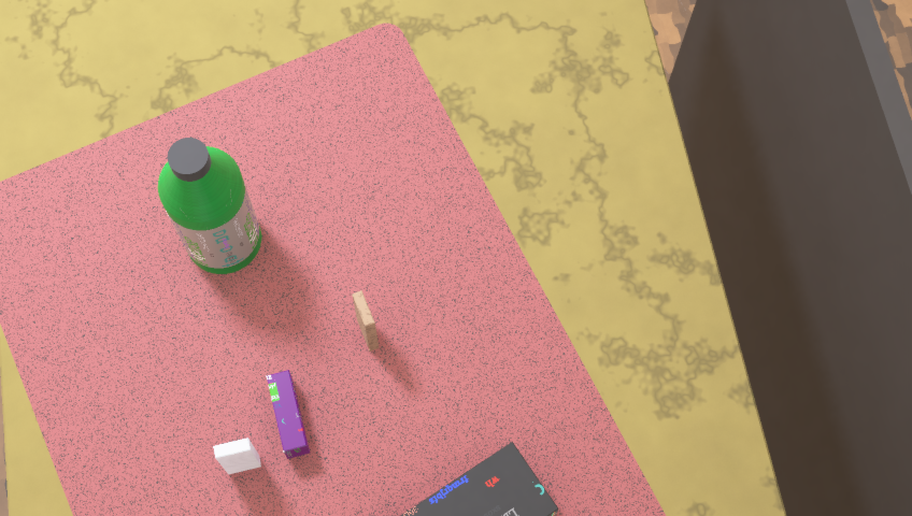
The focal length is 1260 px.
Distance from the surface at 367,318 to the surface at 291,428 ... 10.6cm
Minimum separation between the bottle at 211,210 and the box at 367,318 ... 10.5cm
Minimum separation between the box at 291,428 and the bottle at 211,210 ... 10.5cm
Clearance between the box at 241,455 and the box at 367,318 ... 12.3cm
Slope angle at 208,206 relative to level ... 59°
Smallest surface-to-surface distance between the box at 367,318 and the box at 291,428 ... 6.7cm
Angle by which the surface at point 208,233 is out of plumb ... 0°
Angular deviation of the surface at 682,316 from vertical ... 90°
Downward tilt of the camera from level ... 69°
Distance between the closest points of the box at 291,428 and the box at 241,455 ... 2.1cm
